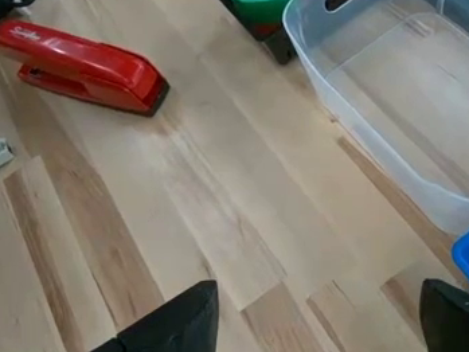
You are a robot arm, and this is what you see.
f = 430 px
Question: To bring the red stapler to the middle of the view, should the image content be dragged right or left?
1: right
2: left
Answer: 1: right

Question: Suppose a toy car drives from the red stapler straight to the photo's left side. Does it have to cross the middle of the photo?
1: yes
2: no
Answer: 2: no

